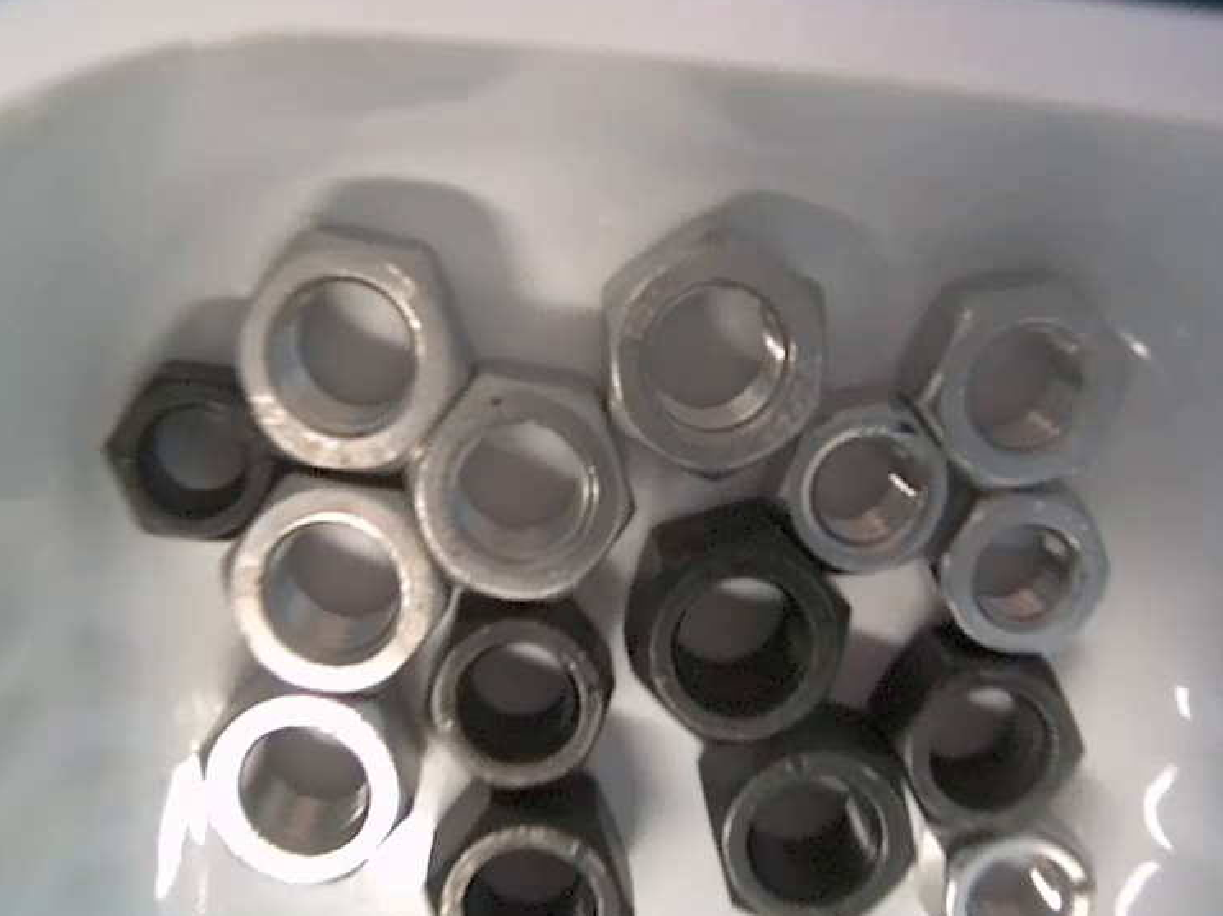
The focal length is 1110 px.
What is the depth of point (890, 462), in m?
0.131
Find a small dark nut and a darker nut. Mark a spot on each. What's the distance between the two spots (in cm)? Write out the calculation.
Small dark nut: pixel (810, 813), depth: about 14.0 cm
Darker nut: pixel (734, 601), depth: about 13.4 cm
Offset across the image: about 2.8 cm
Depth offset = 14.0 - 13.4 = 0.6 cm
Distance = sqrt(offset across the image^2 + depth offset^2) = sqrt(2.8^2 + 0.6^2) = 2.9 cm
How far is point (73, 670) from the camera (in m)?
0.130
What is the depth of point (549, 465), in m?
0.130
